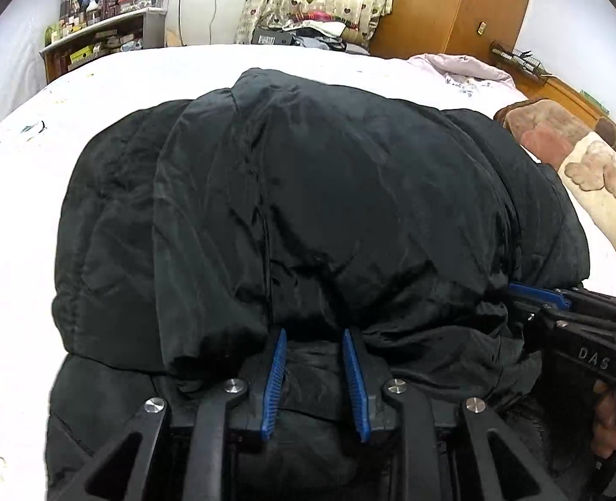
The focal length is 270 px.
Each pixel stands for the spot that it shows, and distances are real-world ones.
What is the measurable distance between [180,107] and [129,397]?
150mm

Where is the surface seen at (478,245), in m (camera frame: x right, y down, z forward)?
(0.087, -0.004, 0.116)

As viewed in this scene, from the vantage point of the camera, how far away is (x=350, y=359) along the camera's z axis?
3.72 inches

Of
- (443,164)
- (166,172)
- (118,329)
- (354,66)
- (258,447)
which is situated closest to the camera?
(258,447)

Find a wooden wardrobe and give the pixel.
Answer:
(452, 8)

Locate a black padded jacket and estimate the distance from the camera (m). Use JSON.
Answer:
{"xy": [336, 194], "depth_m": 0.119}

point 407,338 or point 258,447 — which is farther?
point 407,338

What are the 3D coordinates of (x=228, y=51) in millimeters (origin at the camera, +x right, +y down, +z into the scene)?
(-237, -600, 611)

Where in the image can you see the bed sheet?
(25,211)

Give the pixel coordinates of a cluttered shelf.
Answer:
[98, 34]

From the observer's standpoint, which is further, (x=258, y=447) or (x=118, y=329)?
(x=118, y=329)

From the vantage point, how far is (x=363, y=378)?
8.1 cm

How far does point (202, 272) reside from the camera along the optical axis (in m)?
0.094

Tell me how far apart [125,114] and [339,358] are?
37.0 cm

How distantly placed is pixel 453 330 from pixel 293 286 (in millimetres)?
77

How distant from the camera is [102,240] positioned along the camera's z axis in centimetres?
8.5

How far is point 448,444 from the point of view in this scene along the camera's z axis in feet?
0.193

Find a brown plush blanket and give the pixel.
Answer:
(574, 155)

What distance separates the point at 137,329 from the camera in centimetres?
8.5

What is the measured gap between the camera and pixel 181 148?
0.112 m

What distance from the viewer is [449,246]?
114 millimetres

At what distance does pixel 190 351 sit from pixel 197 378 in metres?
0.017
